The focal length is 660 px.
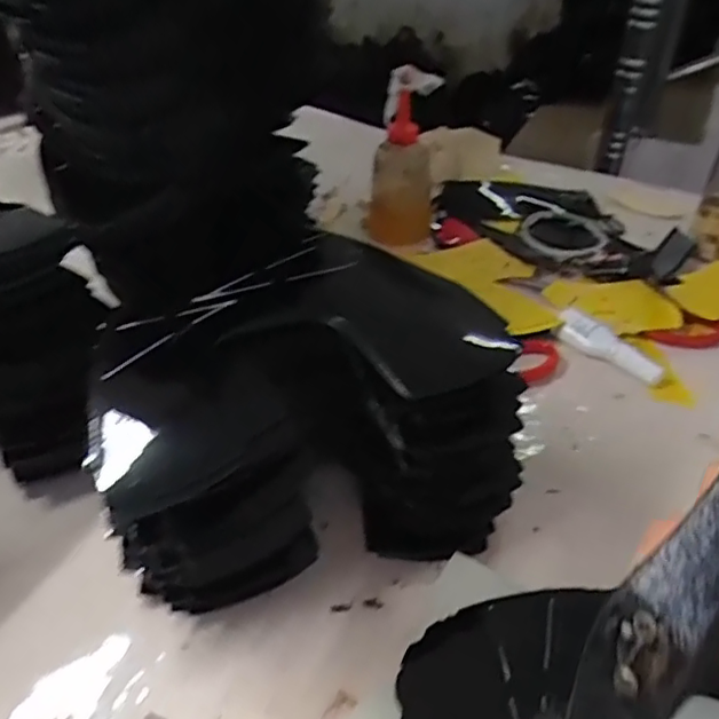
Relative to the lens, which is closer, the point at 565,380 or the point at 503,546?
the point at 503,546

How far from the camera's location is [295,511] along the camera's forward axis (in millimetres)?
337

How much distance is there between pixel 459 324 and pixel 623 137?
4.253ft

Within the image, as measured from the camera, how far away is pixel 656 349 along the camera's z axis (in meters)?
0.540

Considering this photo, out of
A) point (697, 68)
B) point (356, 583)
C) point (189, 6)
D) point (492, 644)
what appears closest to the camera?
point (492, 644)

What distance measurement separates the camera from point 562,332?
54.7 centimetres

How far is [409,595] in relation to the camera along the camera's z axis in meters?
0.365

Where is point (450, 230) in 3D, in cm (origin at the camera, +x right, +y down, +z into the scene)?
(9.2, -13.0, 66.5)

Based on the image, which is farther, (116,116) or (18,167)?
(18,167)

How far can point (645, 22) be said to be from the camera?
4.849ft

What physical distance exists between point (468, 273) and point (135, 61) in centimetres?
33.4

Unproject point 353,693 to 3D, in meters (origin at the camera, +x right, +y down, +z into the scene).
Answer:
(-0.003, 0.163, 0.324)

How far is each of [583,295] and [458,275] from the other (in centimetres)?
11.1

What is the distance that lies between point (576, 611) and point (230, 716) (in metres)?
0.180

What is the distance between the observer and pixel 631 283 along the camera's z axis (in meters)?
0.587

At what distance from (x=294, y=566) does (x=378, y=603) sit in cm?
5.4

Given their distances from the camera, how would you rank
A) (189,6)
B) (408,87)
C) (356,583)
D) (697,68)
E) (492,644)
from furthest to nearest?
1. (697,68)
2. (408,87)
3. (189,6)
4. (356,583)
5. (492,644)

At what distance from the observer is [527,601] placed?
0.344m

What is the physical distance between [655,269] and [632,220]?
0.464 feet

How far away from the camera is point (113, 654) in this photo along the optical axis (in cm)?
33.5

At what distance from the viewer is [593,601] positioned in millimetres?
348

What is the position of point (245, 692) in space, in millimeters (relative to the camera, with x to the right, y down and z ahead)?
(-56, 163, 325)

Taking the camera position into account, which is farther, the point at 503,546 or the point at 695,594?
the point at 503,546
